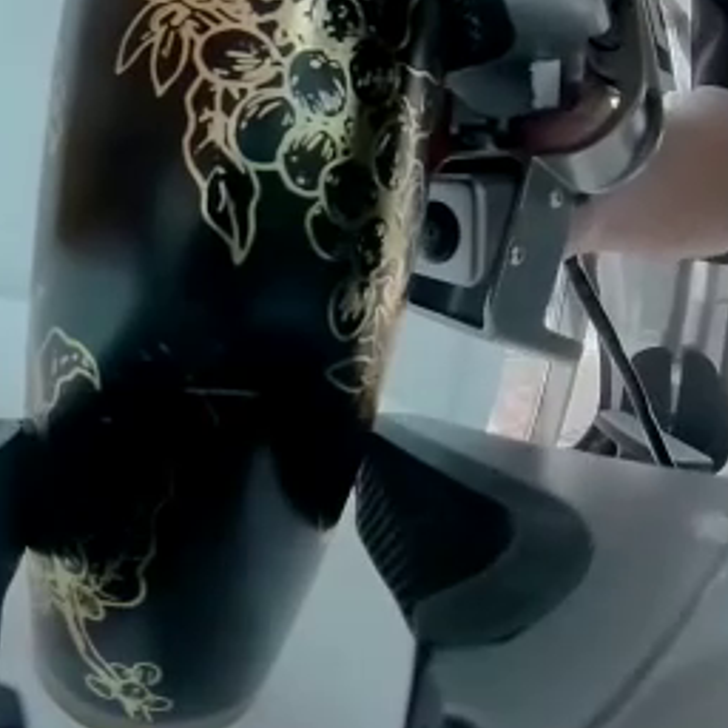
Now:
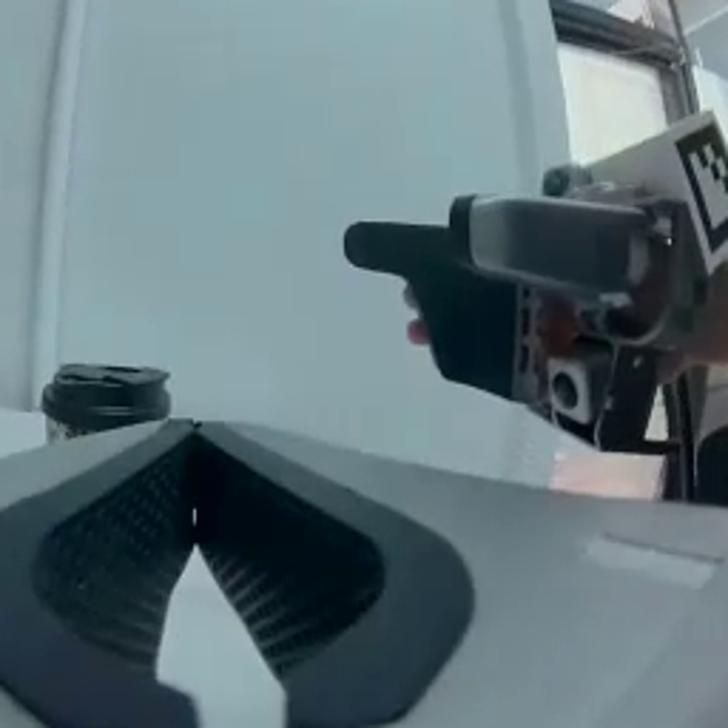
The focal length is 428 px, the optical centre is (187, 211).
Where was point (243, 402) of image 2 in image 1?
hidden
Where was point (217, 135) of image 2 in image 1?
out of view
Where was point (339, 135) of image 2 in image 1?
out of view
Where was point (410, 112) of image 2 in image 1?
out of view
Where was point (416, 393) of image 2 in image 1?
hidden
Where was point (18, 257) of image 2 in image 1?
out of view
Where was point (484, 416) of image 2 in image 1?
hidden
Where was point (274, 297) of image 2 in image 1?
hidden
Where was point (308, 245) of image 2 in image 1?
hidden
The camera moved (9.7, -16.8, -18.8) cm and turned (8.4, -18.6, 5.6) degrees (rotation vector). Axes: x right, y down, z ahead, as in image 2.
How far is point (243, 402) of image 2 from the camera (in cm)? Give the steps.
Match in image 1: hidden, so can't triangulate
Depth ≈ 67.1 cm
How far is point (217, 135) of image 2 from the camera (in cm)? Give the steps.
Match in image 1: out of view, so can't triangulate
Depth ≈ 72.7 cm
